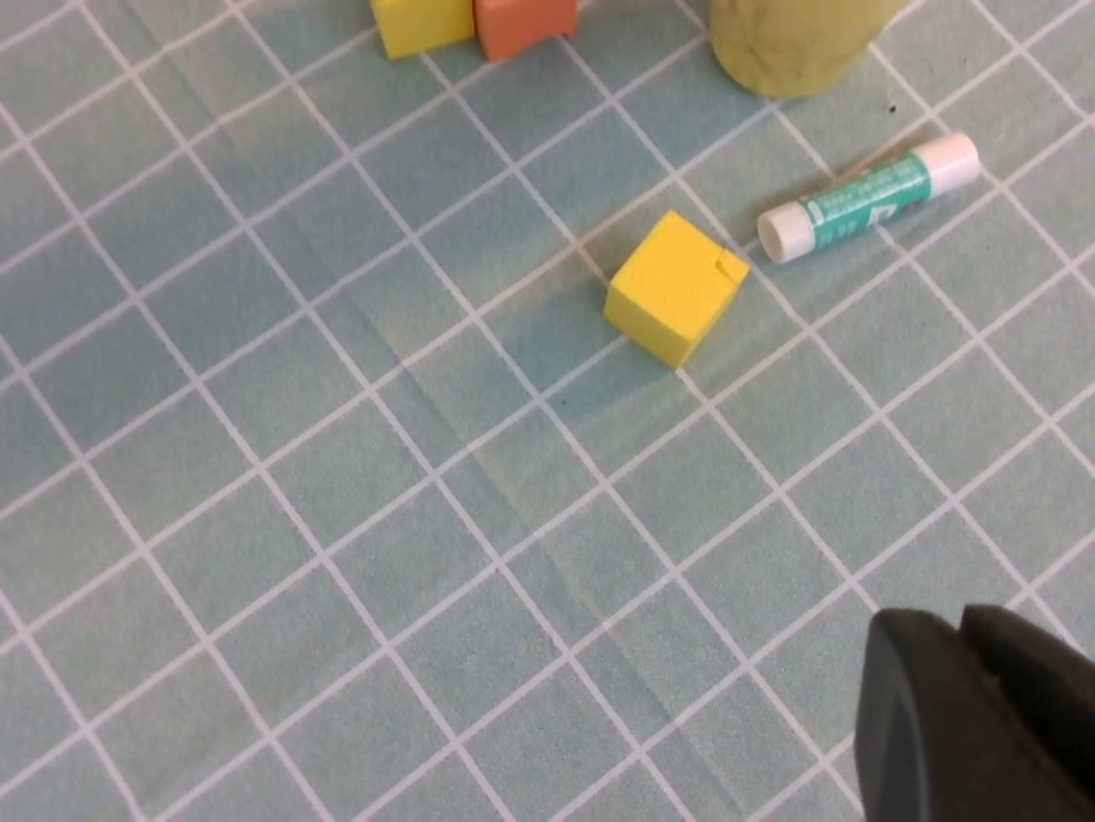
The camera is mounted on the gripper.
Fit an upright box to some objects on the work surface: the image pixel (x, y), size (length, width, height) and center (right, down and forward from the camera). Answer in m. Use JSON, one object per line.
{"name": "yellow cube", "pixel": [669, 293], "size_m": [0.038, 0.036, 0.036], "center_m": [0.044, -0.039, 0.369]}

